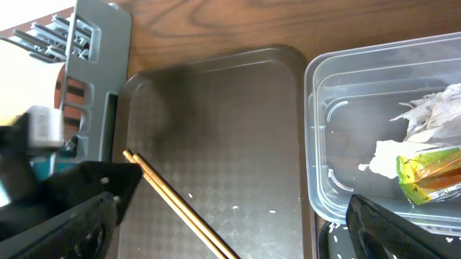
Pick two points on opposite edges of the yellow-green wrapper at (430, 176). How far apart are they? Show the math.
Physical span ~ 4.3 cm
Endpoints: (427, 152), (434, 200)
Span in the image = sqrt((434 - 427)**2 + (200 - 152)**2) = 49 px
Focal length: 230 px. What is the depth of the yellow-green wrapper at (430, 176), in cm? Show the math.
Depth = focal length * physical span / span in the image = 230 * 4.3 / 49 = 20.2 cm
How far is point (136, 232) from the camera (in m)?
0.35
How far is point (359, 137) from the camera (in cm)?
25.6
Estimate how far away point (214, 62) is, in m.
0.34
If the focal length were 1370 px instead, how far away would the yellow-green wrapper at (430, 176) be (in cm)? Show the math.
Depth = focal length * physical span / span in the image = 1370 * 4.3 / 49 = 120.2 cm
